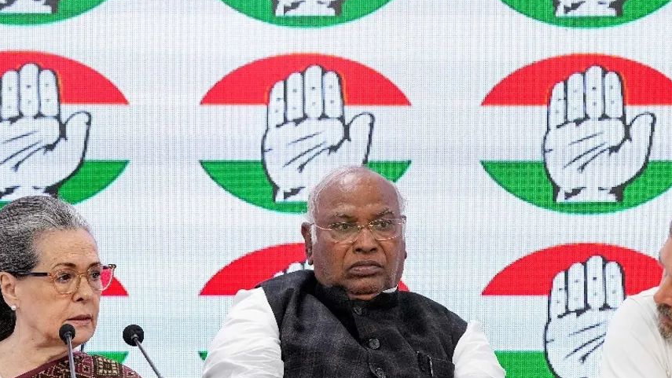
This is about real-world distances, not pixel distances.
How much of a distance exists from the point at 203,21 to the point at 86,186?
64cm

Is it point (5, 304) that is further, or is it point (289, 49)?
point (289, 49)

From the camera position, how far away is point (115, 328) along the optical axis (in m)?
7.32

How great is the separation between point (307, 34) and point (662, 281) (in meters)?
2.33

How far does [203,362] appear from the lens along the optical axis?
24.3 feet

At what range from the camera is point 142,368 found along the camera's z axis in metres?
7.27

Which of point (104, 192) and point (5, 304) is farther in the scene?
point (104, 192)

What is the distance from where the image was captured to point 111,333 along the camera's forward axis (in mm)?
7330

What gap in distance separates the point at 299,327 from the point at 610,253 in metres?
1.47

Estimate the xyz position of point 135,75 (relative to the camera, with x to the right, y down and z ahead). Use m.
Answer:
(-0.63, -0.36, 7.32)

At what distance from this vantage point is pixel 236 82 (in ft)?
24.1

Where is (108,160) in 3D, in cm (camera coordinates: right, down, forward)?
(-72, -9, 731)

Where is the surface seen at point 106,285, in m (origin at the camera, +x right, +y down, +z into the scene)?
(-0.62, 0.26, 6.24)

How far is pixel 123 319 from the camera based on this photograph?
7.32 metres

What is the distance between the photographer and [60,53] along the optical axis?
7298mm

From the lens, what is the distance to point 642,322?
212 inches

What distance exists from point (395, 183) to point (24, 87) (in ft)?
3.98

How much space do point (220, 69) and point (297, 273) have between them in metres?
0.97

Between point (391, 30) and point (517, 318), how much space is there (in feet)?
3.32

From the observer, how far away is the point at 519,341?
7.39 metres

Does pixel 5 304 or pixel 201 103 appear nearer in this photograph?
pixel 5 304
